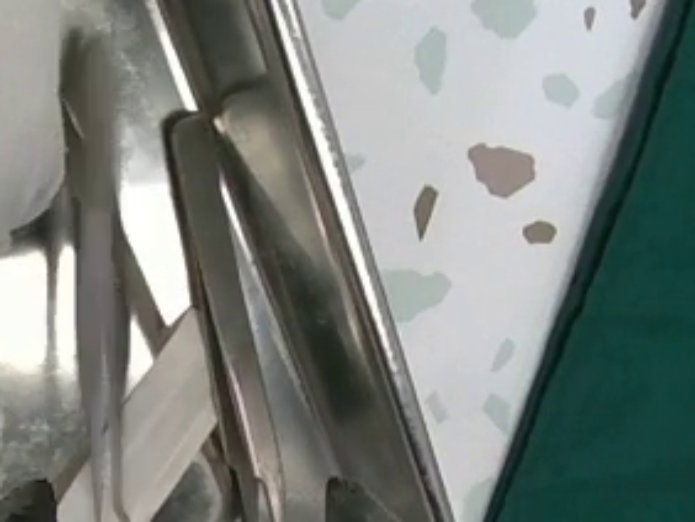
The small metal tray at pixel 292,262 appears at a camera distance of 7.6 inches.
Of the spot at pixel 351,168 and the spot at pixel 62,25, the one sitting further away is the spot at pixel 351,168.
Looking through the camera, the spot at pixel 247,247 is about 8.1 inches away.
